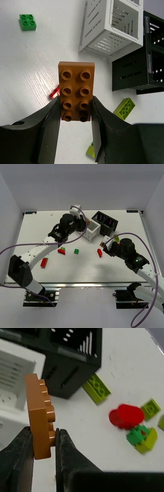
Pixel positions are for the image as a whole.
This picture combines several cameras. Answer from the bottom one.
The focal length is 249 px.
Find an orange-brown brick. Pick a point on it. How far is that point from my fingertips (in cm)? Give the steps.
Where the fingertips would meet: pixel (45, 434), depth ~ 14.9 cm
Orange-brown brick: pixel (40, 415), depth ~ 13.3 cm
Ahead = object depth - fingertip depth = 13.3 - 14.9 = -1.6 cm
Right of the fingertips ~ -0.2 cm
Down from the fingertips ~ -1.2 cm
Distance = sqrt(ahead**2 + right**2 + down**2) = sqrt((-1.6)**2 + (-0.2)**2 + (-1.2)**2) = 2.0 cm
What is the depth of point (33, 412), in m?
0.132
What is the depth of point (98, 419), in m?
0.494
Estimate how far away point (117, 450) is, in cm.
48.2
